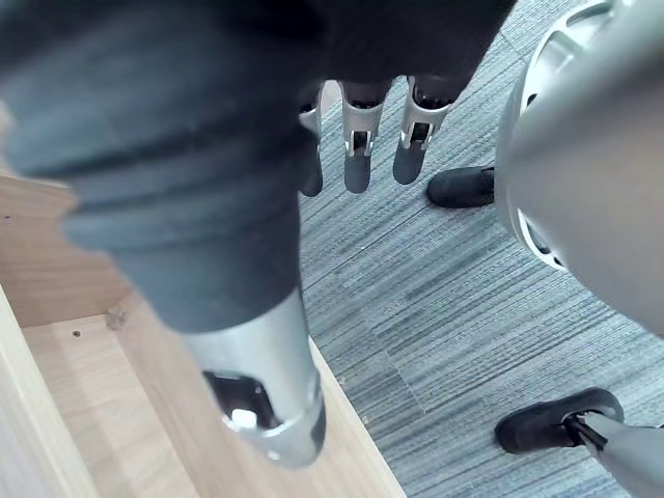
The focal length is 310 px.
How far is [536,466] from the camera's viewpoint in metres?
0.526

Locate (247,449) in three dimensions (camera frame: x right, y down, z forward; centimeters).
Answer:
(-13.7, 35.2, 58.5)

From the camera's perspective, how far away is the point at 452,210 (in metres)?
0.554

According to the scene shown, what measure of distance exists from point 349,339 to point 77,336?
0.513 m

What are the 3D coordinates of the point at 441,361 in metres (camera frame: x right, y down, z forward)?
(0.215, 0.182, 0.563)

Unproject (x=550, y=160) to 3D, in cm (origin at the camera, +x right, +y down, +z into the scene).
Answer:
(11.5, -5.0, 15.8)

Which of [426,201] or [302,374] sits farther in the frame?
[426,201]

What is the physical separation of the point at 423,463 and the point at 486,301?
31.8 cm

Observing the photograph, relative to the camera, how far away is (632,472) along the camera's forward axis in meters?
0.311

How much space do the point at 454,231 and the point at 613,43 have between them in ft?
1.419

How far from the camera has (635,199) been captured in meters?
0.122

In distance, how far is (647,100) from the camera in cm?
10.7

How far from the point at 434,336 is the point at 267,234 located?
57.8cm

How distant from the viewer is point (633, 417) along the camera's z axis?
0.487 m

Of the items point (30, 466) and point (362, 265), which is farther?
point (362, 265)

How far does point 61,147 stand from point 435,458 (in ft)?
2.273

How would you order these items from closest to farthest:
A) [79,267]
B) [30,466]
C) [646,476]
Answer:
[30,466] → [646,476] → [79,267]

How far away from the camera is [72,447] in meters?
0.217

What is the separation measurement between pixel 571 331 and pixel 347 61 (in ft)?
2.051

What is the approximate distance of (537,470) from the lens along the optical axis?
0.525m

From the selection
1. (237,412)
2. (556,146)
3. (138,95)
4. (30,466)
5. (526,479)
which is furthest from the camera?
(526,479)

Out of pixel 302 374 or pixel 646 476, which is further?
pixel 646 476

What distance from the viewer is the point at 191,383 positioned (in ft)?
2.013
